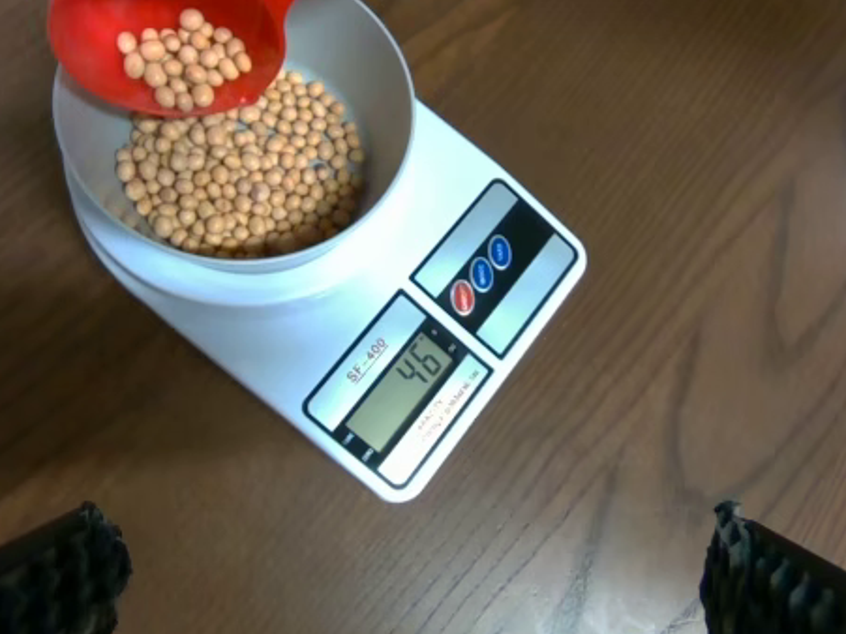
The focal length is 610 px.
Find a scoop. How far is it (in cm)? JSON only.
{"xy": [79, 42], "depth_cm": 18.7}
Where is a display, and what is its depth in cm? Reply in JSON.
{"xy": [421, 364], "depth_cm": 26.5}
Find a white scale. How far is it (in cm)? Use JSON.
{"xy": [374, 338], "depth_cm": 26.1}
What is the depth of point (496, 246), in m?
0.28
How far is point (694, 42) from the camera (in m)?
0.36
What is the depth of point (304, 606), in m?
0.25
